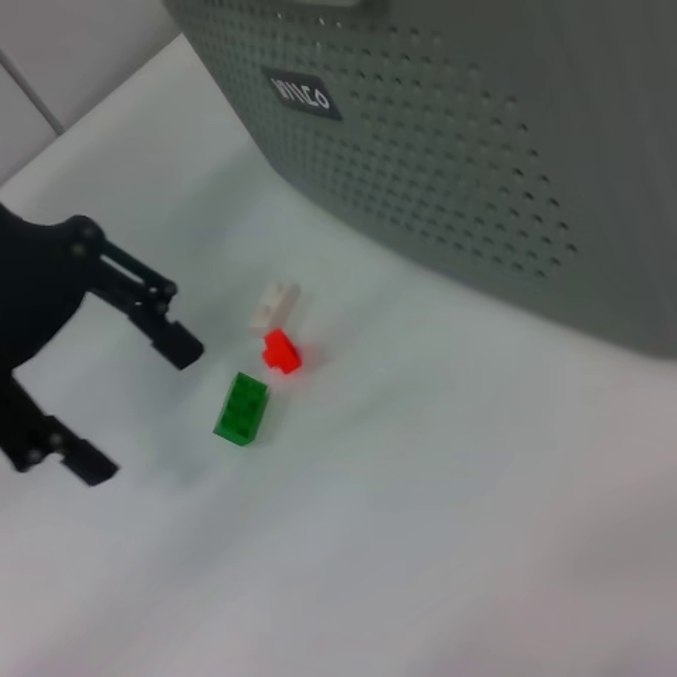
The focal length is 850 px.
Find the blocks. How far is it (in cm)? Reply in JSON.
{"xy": [243, 409], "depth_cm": 39.7}
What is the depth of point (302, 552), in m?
0.340
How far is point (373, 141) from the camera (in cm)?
33.6
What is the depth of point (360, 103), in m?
0.320
